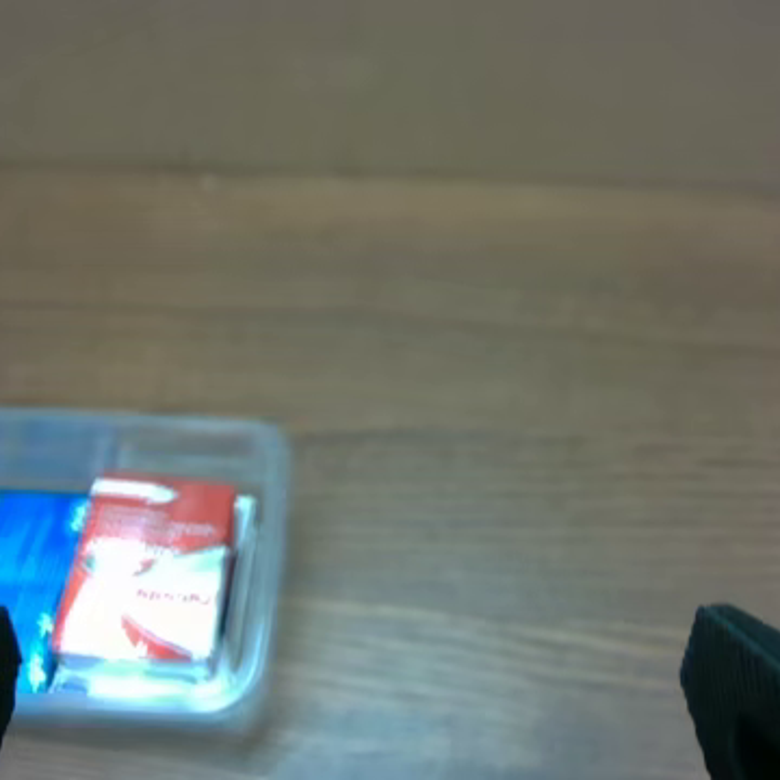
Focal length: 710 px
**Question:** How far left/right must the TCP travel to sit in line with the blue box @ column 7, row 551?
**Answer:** Looks like 17.8 centimeters left.

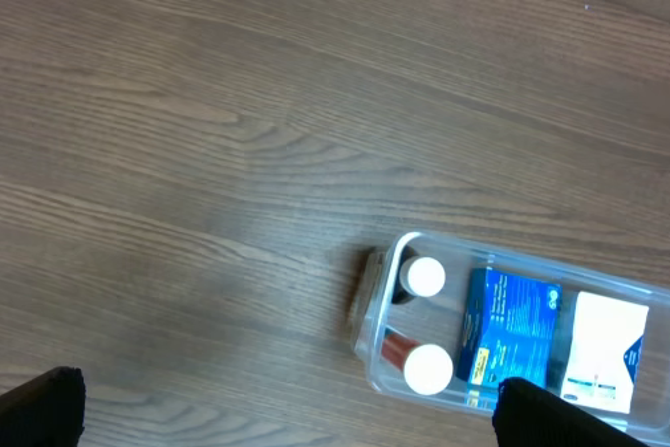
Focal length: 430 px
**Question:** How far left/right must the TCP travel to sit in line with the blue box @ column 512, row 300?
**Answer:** Looks like 21.6 centimeters right.

